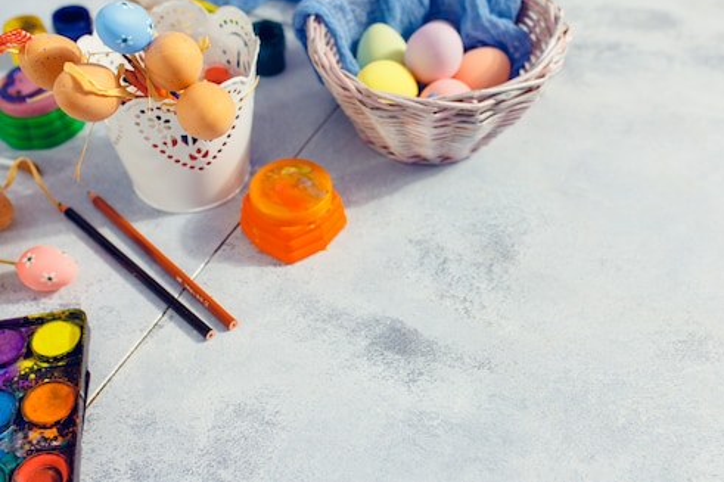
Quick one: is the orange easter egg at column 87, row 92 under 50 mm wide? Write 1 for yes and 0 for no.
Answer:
1
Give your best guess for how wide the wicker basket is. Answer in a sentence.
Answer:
The wicker basket has a width of 163 mm.
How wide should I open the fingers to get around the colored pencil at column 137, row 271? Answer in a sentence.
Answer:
The colored pencil at column 137, row 271 is roughly 8 mm across.
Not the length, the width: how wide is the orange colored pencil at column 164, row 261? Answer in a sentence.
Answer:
Width-wise, the orange colored pencil at column 164, row 261 comes in at 8 mm.
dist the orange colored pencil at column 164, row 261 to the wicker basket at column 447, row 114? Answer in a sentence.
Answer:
The distance of the orange colored pencil at column 164, row 261 from the wicker basket at column 447, row 114 is about 230 mm.
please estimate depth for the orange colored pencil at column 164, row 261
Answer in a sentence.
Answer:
The z-distance from the camera to the orange colored pencil at column 164, row 261 is 897 mm.
